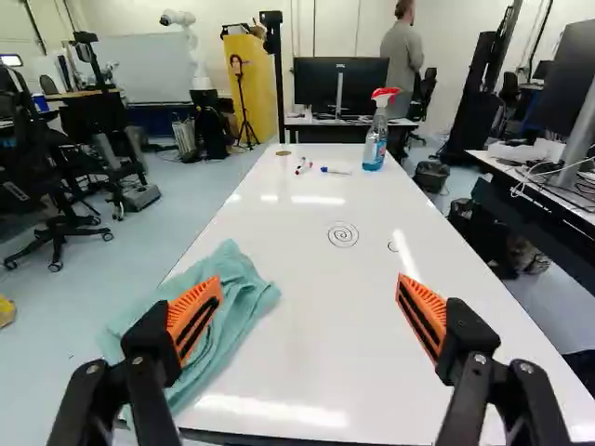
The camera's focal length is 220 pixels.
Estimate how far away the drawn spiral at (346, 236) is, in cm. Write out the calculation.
Physical size ≈ 6.7 cm
Endpoints: (328, 236), (358, 236)
Apparent size = 358 − 328 = 30 px
Depth = focal length × physical size / apparent size = 220 × 6.7 / 30 = 49.1 cm
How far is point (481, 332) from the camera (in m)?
0.115
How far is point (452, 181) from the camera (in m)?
2.622
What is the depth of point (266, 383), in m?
0.246
